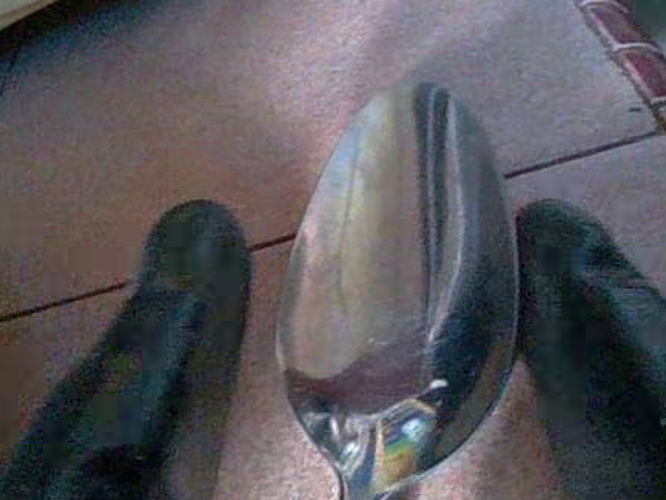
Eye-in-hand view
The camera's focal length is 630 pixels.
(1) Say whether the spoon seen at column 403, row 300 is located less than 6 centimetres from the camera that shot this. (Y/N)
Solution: N
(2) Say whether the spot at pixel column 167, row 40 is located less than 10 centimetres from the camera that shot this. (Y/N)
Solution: N
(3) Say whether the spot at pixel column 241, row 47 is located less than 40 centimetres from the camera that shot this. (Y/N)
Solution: Y
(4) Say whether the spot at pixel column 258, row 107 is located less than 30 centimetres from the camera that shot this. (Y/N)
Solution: Y
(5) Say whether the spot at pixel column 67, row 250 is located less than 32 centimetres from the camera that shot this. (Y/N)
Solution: Y
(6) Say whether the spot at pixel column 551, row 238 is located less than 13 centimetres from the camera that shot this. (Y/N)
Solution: Y
